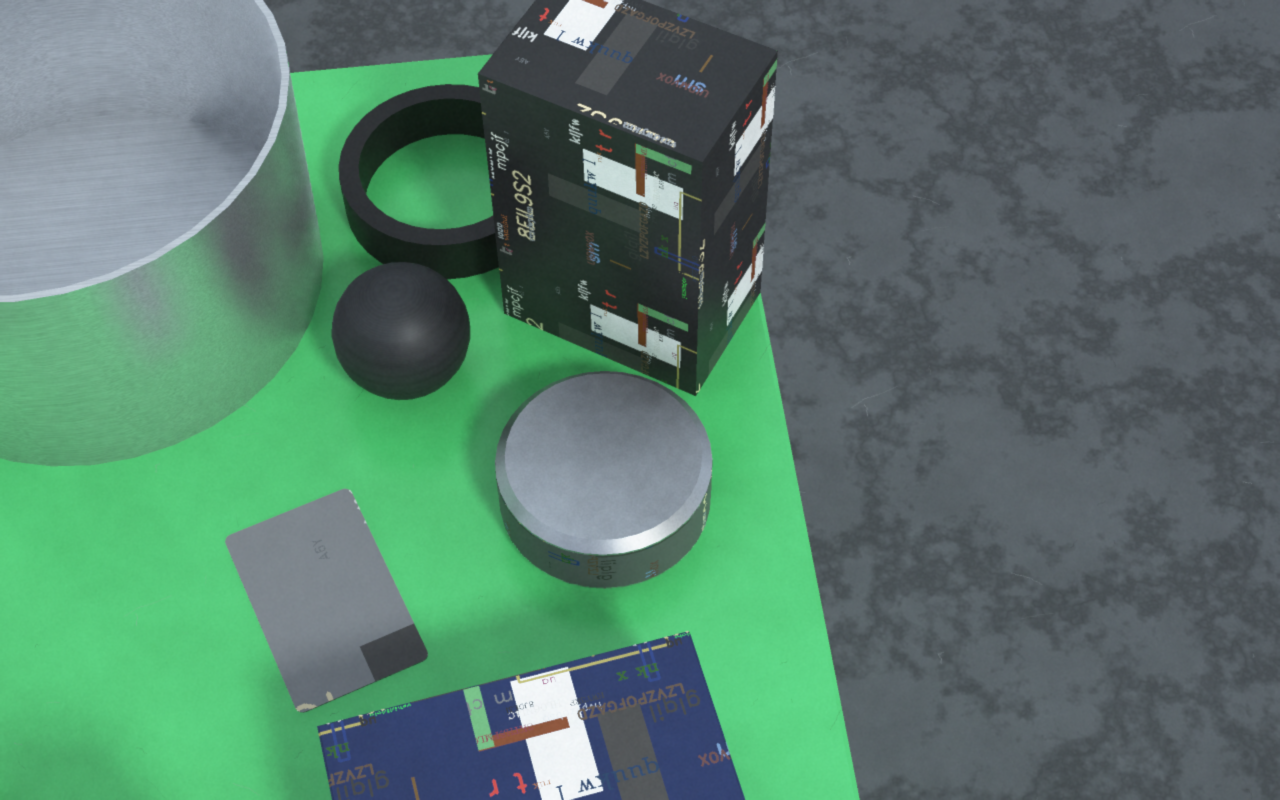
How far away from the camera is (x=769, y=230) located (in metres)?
1.721

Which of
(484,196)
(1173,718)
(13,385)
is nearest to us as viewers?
(13,385)

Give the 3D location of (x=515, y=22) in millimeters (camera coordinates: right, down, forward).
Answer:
(-120, -365, 1869)

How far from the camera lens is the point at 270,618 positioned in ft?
2.469

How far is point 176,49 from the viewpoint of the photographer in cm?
85.7

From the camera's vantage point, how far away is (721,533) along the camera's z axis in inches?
30.45

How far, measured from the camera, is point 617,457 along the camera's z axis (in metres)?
0.752

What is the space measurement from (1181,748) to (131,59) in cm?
94.6

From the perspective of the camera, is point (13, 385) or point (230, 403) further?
point (230, 403)

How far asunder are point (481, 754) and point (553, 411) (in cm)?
16.8

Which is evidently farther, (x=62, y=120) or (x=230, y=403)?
(x=62, y=120)

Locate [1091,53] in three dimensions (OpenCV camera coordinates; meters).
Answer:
(0.430, -0.330, 1.840)

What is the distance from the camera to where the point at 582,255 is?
2.528 feet

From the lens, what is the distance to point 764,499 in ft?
2.566

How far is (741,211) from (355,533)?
200 millimetres

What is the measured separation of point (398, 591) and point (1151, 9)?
133.9 centimetres

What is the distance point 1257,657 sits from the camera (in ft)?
4.860
